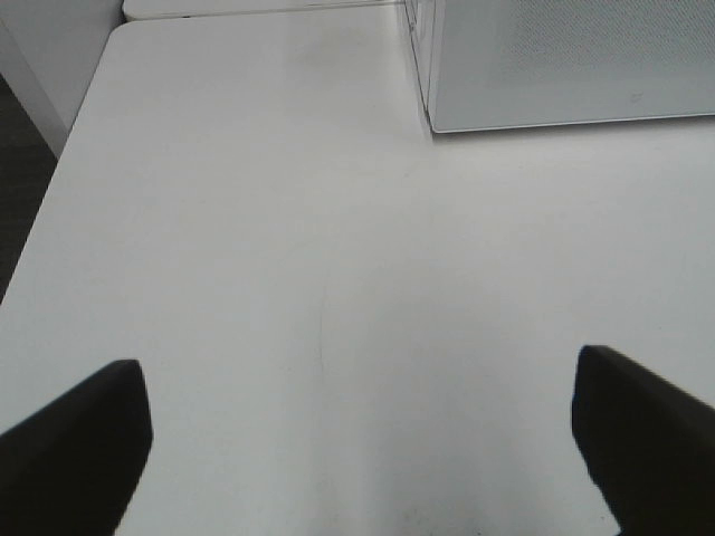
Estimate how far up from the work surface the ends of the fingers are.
Roughly 24.8 cm.
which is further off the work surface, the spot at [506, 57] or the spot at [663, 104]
The spot at [506, 57].
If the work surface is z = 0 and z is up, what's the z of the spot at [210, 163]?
Roughly 0.0 cm.
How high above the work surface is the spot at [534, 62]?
Roughly 8.1 cm.
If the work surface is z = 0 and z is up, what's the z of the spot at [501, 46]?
Roughly 10.0 cm.
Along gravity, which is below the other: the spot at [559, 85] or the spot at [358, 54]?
The spot at [358, 54].
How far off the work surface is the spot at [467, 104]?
Roughly 4.1 cm.
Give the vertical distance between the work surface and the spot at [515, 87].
Roughly 5.6 cm.
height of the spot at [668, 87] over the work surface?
Roughly 4.4 cm.
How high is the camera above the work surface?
Roughly 36.2 cm.
